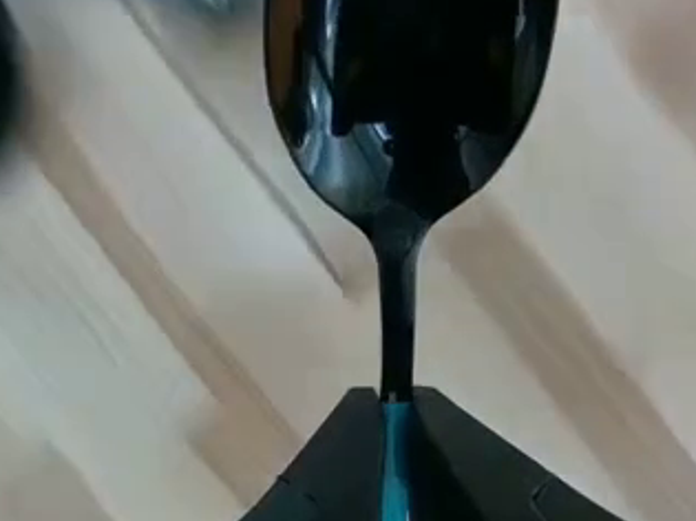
<question>At what distance from the camera does point (429, 413) appear? Answer in millimetres. No need to be exact. Reply in plain English.</question>
<answer>Maybe 93 millimetres.</answer>
<question>the camera and point (675, 513) more than 350 millimetres apart? (yes/no)</question>
<answer>No.</answer>
<question>what depth is point (619, 54) at
Answer in millimetres. No need to be exact. Reply in plain English.</question>
<answer>Maybe 176 millimetres.</answer>
